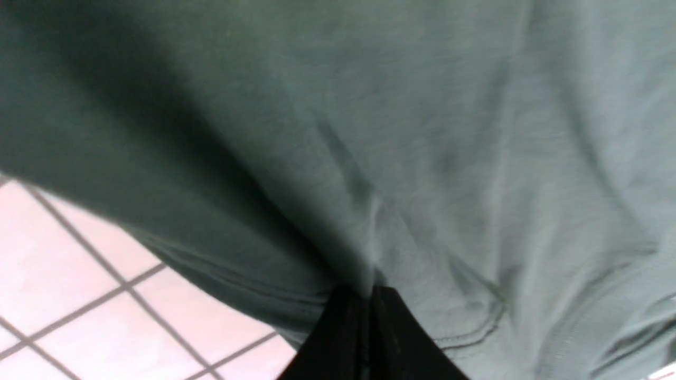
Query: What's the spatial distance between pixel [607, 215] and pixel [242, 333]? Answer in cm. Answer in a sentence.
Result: Taking depth into account, pixel [607, 215] and pixel [242, 333] are 15.0 centimetres apart.
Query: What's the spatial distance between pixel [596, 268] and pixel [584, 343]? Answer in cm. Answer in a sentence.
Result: Taking depth into account, pixel [596, 268] and pixel [584, 343] are 4.5 centimetres apart.
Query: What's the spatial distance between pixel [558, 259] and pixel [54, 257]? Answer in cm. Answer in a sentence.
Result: Taking depth into account, pixel [558, 259] and pixel [54, 257] are 18.6 centimetres apart.
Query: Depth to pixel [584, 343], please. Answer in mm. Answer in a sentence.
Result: Along the camera's viewing axis, pixel [584, 343] is 229 millimetres out.
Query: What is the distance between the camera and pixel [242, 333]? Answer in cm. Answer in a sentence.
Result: Measured from the camera, pixel [242, 333] is 18.2 centimetres away.
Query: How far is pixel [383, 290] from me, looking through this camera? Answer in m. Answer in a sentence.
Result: The range from the camera to pixel [383, 290] is 0.111 metres.
